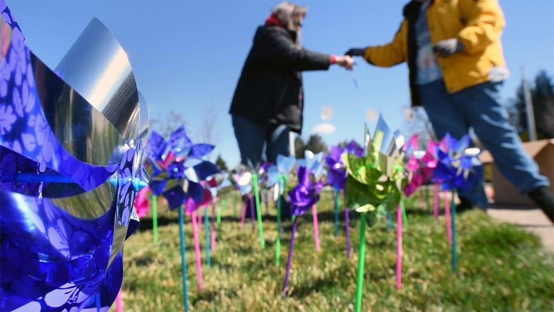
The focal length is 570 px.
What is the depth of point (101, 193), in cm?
88.9
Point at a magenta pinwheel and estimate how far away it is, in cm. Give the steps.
Position in the image: (418, 165)
Edge pixels: (413, 193), (417, 134)
Apparent span = √((417 − 413)² + (193 − 134)²) = 59 px
Real span ≈ 20.4 cm
Depth = focal length × real span ÷ apparent span = 570 × 20.4 ÷ 59 = 197.1 cm
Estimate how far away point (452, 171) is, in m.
1.995
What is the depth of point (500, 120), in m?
2.570
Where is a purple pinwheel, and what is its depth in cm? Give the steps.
Position in the image: (299, 208)
Edge pixels: (283, 296), (309, 170)
Apparent span = √((309 − 283)² + (296 − 170)²) = 129 px
Real span ≈ 38.9 cm
Depth = focal length × real span ÷ apparent span = 570 × 38.9 ÷ 129 = 171.9 cm
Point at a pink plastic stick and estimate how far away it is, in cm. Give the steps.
Position in the image: (399, 247)
Edge pixels: (399, 204), (399, 289)
Apparent span = 289 − 204 = 85 px
Real span ≈ 24.8 cm
Depth = focal length × real span ÷ apparent span = 570 × 24.8 ÷ 85 = 166.3 cm
